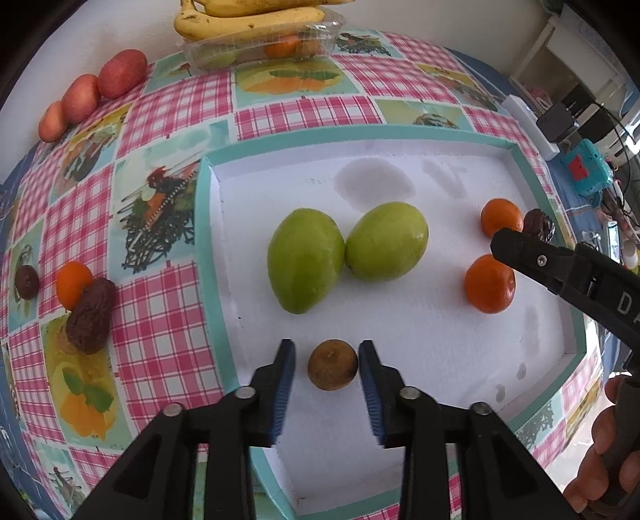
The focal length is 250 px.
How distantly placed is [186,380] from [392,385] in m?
0.120

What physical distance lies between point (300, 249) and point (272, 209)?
0.181 feet

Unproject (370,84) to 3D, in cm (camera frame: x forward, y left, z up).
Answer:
(18.7, -4.7, 19.9)

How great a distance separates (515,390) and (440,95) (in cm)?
30.9

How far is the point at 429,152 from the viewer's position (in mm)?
175

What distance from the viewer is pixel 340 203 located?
0.157 m

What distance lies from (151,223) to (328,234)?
132mm

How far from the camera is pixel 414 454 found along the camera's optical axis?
5.0cm

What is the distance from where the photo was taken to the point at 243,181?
153 millimetres

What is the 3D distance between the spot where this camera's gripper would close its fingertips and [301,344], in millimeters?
13

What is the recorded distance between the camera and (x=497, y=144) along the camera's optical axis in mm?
171

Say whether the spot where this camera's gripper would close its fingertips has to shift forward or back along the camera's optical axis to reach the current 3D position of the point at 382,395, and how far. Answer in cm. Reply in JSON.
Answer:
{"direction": "back", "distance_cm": 5.3}

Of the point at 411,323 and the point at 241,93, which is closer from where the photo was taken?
the point at 411,323

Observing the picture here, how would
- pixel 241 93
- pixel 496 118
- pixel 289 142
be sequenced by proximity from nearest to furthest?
pixel 289 142 < pixel 241 93 < pixel 496 118

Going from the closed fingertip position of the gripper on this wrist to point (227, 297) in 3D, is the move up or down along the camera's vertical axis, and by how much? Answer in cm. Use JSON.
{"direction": "up", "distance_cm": 2.6}

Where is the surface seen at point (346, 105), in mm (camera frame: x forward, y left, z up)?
(175, -20, 156)

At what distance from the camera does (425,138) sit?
16.0cm

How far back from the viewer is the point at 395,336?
0.141 m

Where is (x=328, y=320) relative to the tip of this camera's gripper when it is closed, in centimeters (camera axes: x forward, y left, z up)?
(0.9, -0.3, 1.3)

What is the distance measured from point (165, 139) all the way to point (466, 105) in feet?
1.065

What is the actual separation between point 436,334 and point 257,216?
13.7cm

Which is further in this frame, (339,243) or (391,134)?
(391,134)

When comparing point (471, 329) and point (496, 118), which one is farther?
point (496, 118)

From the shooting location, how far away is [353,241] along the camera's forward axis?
0.122 meters

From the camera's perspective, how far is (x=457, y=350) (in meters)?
0.143

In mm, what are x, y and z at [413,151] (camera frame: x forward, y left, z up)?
(172, -74, 107)

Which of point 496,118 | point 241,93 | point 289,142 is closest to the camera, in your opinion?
point 289,142
